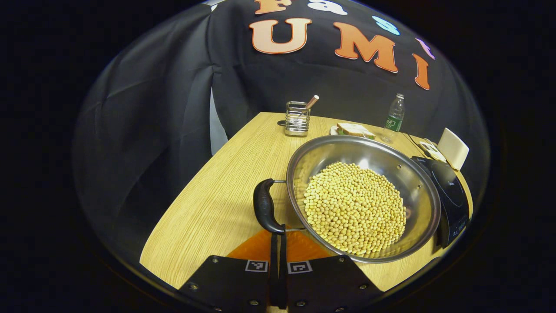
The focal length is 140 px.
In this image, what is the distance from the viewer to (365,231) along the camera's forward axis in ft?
0.49

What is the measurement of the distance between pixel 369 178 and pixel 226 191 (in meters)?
0.28

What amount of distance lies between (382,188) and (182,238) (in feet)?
1.23

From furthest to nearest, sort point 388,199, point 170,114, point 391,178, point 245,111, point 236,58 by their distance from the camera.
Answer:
point 245,111
point 236,58
point 170,114
point 391,178
point 388,199

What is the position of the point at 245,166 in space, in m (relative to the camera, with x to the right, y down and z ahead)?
(-0.070, 0.018, 0.287)

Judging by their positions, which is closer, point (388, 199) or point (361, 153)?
point (388, 199)

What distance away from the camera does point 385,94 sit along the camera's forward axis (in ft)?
1.59

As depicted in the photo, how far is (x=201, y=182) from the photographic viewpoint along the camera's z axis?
0.24 meters

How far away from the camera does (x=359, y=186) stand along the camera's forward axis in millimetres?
230

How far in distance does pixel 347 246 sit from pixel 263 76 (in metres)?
0.81

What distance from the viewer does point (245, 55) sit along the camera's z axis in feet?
1.72

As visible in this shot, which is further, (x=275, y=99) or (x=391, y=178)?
(x=275, y=99)

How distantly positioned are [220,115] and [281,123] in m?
0.40

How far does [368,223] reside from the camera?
0.16 m

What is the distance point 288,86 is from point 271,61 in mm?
186

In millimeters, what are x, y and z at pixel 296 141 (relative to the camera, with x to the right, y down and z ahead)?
(52, -56, 389)

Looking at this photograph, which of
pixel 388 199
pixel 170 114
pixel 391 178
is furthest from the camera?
pixel 170 114

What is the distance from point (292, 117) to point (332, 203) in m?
0.30

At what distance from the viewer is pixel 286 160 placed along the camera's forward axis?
0.31 meters

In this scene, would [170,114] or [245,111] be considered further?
[245,111]

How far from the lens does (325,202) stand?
0.20 meters

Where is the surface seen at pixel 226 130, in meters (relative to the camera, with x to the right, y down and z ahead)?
(-0.301, -0.192, 0.754)

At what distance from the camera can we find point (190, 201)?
0.20 m
